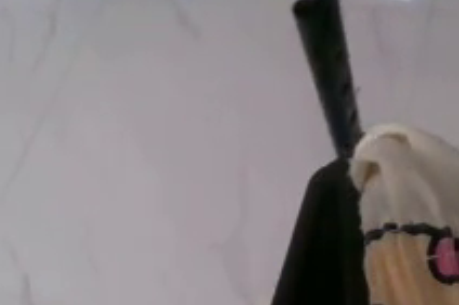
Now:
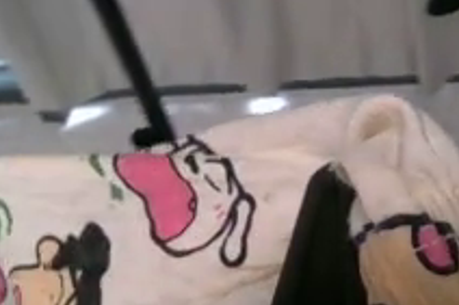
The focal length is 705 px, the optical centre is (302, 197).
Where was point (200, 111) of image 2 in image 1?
out of view
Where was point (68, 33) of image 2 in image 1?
out of view
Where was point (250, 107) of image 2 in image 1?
out of view
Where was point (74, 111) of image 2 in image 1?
out of view
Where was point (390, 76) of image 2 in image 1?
out of view
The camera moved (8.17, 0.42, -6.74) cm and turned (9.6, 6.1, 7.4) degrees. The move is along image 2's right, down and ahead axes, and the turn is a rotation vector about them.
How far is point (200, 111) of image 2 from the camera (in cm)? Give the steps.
In image 1: out of view, so can't triangulate
Depth ~ 172.0 cm
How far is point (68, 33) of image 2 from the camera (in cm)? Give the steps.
In image 1: out of view, so can't triangulate
Depth ~ 164.6 cm
